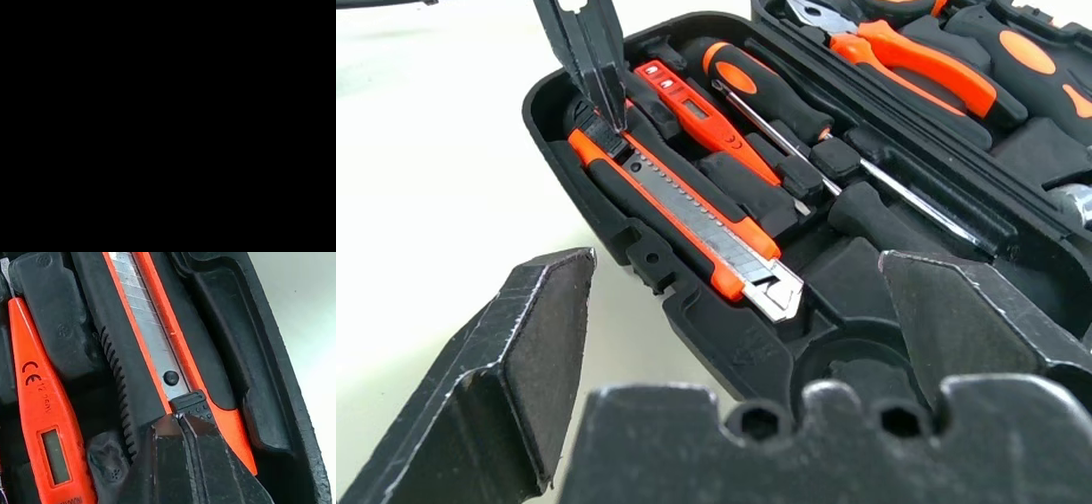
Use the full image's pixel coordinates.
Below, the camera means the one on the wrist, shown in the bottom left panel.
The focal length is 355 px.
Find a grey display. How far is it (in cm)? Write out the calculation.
Location: (56, 457)
Endpoints: (49, 432), (62, 482)
Size in pixels = √((62 − 49)² + (482 − 432)²) = 52 px
Actual size ≈ 1.7 cm
Distance from the camera = focal length × actual size ÷ size in pixels = 355 × 1.7 ÷ 52 = 11.6 cm
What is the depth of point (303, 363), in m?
0.13
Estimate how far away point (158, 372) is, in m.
0.11
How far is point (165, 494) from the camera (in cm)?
6.4
